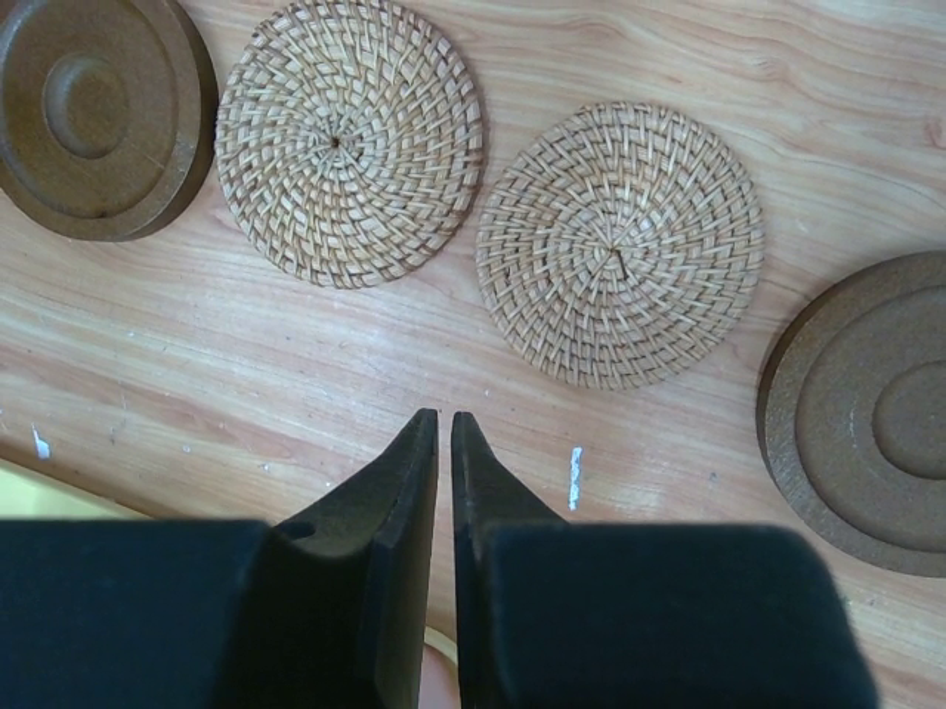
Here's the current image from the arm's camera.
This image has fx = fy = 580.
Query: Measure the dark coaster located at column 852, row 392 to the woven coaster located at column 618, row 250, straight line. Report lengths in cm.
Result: I get 9.1 cm.
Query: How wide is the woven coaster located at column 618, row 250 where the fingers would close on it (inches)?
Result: It measures about 3.9 in.
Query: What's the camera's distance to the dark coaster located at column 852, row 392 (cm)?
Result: Maybe 19.0 cm.
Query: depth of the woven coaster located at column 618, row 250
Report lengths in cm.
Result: It's roughly 20.1 cm from the lens.
